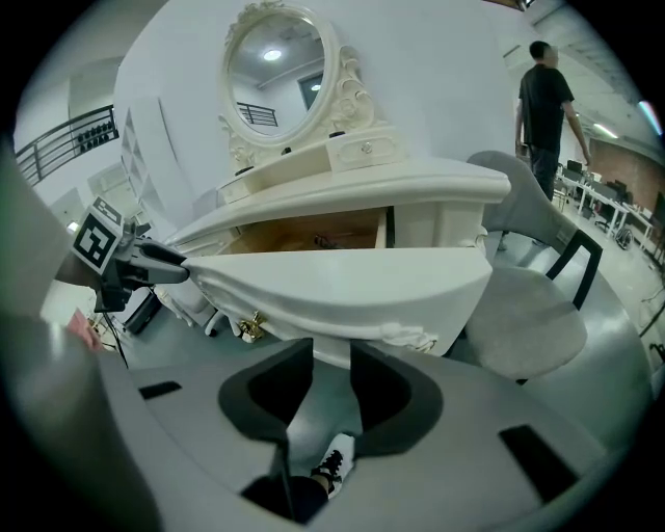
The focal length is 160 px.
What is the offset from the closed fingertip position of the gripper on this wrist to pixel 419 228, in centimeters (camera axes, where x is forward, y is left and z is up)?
(9.6, -13.0, 10.5)

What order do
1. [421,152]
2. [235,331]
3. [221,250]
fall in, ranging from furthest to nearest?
[235,331], [421,152], [221,250]

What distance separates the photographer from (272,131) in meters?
0.498

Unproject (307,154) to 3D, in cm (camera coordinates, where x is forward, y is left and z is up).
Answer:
(42.7, 8.0, 34.5)

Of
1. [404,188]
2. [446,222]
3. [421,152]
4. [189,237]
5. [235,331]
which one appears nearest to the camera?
[404,188]

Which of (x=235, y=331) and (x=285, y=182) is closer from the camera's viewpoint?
(x=285, y=182)

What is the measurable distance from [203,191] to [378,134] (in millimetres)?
1153

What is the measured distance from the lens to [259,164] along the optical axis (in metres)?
0.574

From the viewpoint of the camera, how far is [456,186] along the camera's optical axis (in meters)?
0.130

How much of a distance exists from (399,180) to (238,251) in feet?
1.088

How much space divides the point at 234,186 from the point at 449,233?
73.3 centimetres

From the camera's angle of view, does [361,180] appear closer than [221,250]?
Yes

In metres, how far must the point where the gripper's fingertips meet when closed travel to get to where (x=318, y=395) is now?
0.647

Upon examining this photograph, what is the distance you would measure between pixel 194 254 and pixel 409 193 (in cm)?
58.7

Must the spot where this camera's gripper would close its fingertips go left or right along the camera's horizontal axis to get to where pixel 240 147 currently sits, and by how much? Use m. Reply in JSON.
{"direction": "left", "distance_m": 0.400}

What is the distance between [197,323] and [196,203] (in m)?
1.005

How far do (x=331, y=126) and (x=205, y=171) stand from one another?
0.848 metres

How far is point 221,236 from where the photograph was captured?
0.337 metres

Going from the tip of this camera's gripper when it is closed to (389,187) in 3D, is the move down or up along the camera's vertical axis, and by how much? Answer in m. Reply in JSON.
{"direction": "up", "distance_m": 0.135}

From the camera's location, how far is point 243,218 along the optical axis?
10.11 inches

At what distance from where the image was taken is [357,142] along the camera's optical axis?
0.922 ft

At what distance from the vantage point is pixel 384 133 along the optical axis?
264mm

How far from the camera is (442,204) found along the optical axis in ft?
0.542

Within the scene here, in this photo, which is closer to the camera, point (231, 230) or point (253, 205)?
point (253, 205)

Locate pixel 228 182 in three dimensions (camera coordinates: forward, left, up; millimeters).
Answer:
(540, 438, 345)

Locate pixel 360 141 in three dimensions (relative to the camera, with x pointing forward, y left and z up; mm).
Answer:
(279, -58, 260)

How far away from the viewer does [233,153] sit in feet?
1.825
